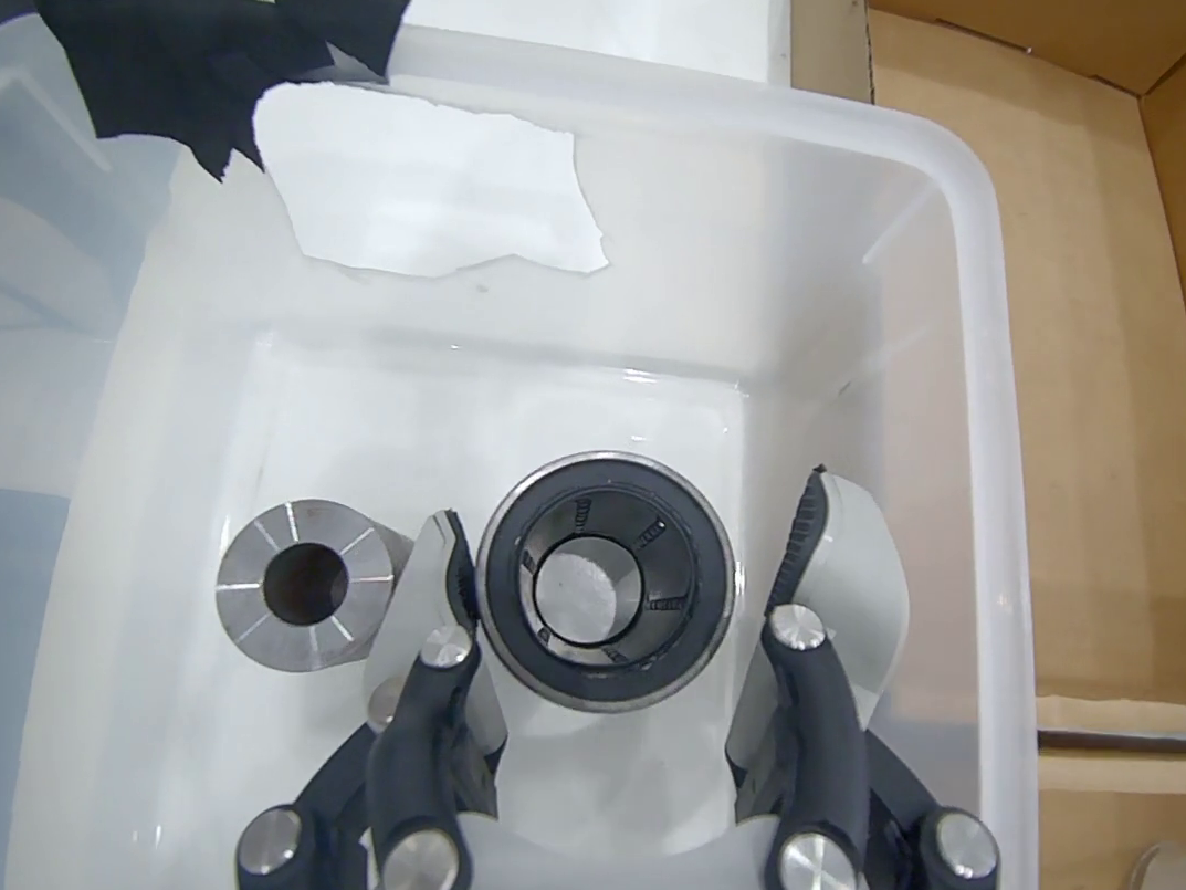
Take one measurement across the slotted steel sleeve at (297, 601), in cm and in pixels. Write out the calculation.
True span ≈ 3.8 cm
Edges: (271, 667), (337, 503)
Apparent span = √((337 - 271)² + (667 - 503)²) = 177 px
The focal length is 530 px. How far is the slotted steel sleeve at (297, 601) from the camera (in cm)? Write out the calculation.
Distance from the camera = focal length · true span / apparent span = 530 · 3.8 / 177 = 11.4 cm
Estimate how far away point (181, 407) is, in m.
0.162
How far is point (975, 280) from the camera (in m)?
0.098
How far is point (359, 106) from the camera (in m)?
0.097
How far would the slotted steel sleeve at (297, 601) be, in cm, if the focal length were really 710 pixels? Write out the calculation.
Distance from the camera = focal length · true span / apparent span = 710 · 3.8 / 177 = 15.2 cm
